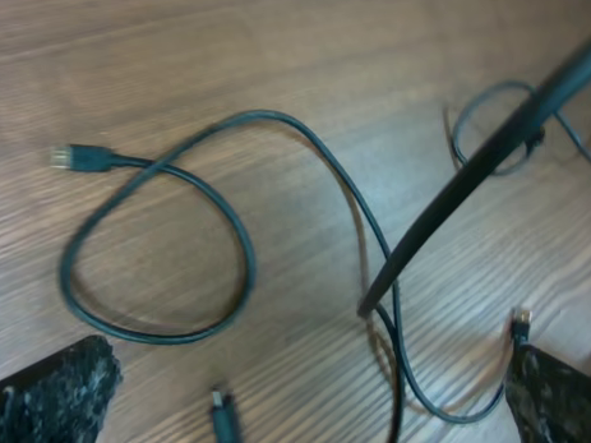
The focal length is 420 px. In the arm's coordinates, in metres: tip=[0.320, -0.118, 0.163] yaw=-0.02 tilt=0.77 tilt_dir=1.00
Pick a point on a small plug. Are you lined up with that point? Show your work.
Small plug: pixel (81, 157)
Going straight down, the gripper lands at: (181, 314)
Offset right in the picture ≈ -0.062 m
Offset up in the picture ≈ 0.088 m
Picture right, in the arm's axes = (cos(yaw), sin(yaw)) = (cos(-0.02), sin(-0.02)) = (1.000, -0.020)
Picture up, in the arm's axes = (-sin(yaw), cos(yaw)) = (0.020, 1.000)
Move = offset right × picture right + offset up × picture up = -0.062 × (1.000, -0.020) + 0.088 × (0.020, 1.000) = (-0.060, 0.089) m
Goal = tip + move = (0.320, -0.118) + (-0.060, 0.089) = (0.260, -0.029) m
Distance to move = √((-0.060)² + 0.089²) = 0.107 m
Lined up (within 0.02 m)? 0.107 ≥ 0.02, so no
